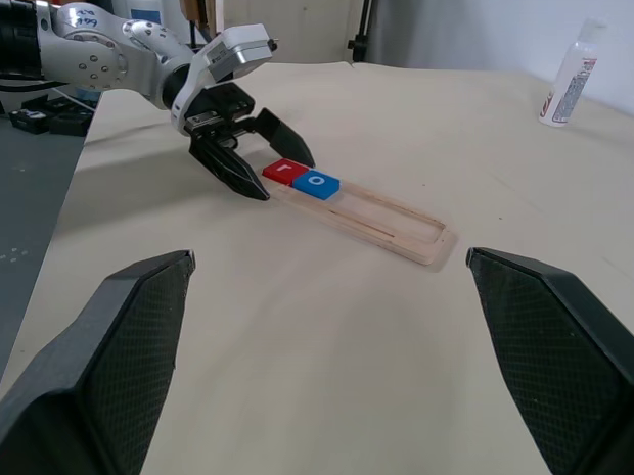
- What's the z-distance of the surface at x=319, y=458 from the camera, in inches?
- 6.9 in
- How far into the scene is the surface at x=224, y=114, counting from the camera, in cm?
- 34.9 cm
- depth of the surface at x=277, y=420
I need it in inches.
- 7.4 in
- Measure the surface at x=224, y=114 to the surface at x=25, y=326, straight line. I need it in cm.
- 21.9 cm
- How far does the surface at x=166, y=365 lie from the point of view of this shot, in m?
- 0.083 m
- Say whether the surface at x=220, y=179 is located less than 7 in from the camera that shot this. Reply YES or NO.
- NO
